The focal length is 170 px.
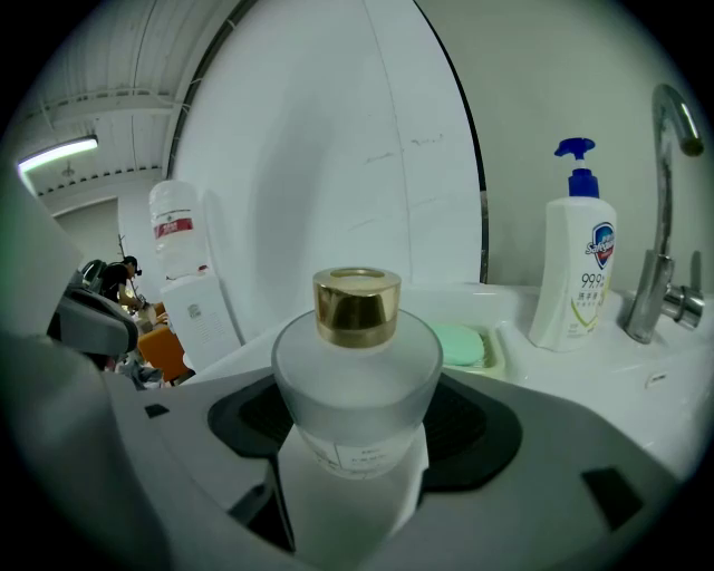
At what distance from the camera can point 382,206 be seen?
0.237 metres

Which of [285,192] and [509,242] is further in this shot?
[285,192]

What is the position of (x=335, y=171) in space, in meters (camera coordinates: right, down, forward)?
(-0.038, -0.196, 0.258)

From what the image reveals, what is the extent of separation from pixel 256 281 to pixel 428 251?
1.747 ft

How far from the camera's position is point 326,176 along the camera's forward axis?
270 millimetres

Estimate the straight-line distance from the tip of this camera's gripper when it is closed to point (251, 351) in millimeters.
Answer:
141

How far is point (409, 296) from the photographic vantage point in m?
0.226

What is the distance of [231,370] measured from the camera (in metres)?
0.147

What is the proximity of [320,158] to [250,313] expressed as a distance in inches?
25.07

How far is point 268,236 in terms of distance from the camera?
0.412 m

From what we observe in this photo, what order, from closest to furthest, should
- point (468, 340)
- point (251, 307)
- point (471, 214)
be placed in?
1. point (468, 340)
2. point (471, 214)
3. point (251, 307)

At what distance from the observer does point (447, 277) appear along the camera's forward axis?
216mm

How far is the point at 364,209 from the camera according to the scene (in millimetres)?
252

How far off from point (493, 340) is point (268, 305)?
22.36 inches

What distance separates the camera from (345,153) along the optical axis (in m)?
0.238

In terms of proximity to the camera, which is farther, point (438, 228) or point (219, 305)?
point (219, 305)

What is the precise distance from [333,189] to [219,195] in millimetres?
651

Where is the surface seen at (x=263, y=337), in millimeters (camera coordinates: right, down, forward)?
(-122, 69, 198)

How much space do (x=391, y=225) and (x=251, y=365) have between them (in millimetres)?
259

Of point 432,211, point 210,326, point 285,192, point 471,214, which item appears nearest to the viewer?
point 471,214

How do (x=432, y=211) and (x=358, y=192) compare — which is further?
(x=358, y=192)

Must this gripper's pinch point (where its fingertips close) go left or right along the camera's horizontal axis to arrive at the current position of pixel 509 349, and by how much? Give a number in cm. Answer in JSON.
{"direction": "right", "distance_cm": 15.7}

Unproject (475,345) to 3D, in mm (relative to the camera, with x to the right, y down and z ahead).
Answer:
(115, 59, 138)

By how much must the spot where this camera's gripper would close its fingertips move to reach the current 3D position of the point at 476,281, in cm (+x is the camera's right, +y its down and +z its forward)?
(16.5, -5.7, 9.0)

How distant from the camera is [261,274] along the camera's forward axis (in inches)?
19.01

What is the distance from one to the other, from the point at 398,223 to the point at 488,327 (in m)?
0.178

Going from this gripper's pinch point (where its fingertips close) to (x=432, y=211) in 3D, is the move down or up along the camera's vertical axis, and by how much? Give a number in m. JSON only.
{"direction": "up", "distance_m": 0.150}
